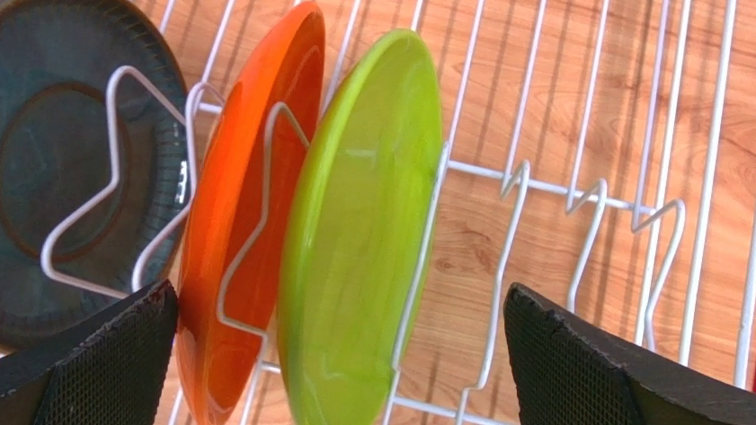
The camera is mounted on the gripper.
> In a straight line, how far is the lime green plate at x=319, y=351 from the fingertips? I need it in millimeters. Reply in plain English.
The lime green plate at x=319, y=351 sits 30 mm from the gripper's fingertips.
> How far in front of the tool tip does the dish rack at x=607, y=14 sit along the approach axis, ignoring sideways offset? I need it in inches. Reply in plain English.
The remaining forward travel before the fingers are even with the dish rack at x=607, y=14 is 8.3 in.
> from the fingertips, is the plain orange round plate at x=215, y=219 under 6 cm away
Yep.
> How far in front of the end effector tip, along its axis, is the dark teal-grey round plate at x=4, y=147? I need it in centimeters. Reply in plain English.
Looking down the gripper's axis, the fingertips are behind the dark teal-grey round plate at x=4, y=147 by 5.8 cm.
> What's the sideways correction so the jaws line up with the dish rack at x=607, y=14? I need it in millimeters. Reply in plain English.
The off-center distance of the dish rack at x=607, y=14 from the gripper centerline is 144 mm right.
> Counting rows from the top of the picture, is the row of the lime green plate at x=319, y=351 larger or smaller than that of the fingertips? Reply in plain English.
The row number is larger for the lime green plate at x=319, y=351.
